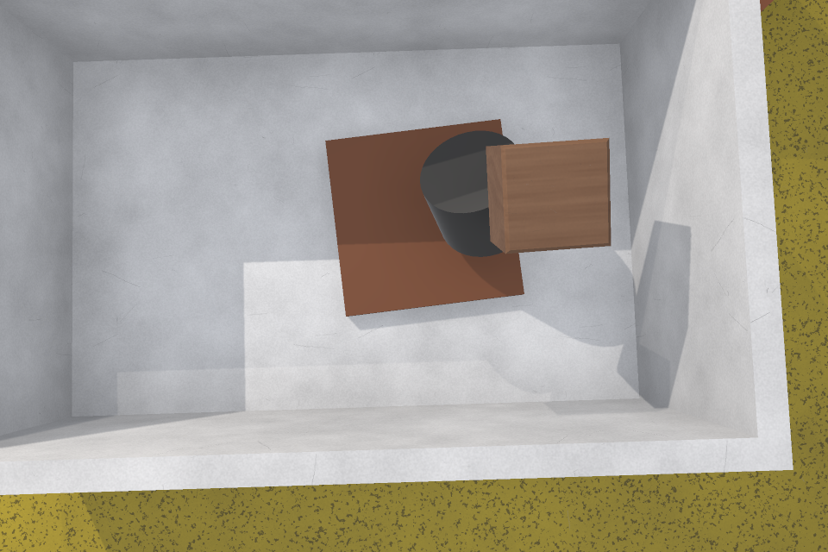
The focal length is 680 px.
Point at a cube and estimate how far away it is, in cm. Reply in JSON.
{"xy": [549, 195], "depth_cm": 24.3}
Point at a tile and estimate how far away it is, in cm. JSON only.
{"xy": [404, 228], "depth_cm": 33.4}
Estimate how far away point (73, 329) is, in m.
0.34
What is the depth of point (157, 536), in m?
0.33
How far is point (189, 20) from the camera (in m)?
0.31
